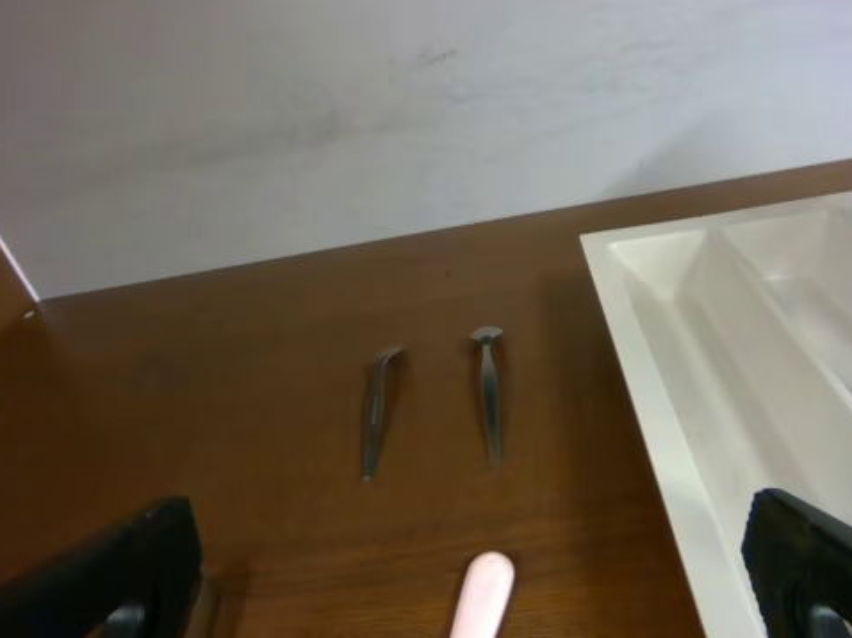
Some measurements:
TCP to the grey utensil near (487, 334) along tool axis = 0.312 m
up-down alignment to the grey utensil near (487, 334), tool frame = 0.128 m down
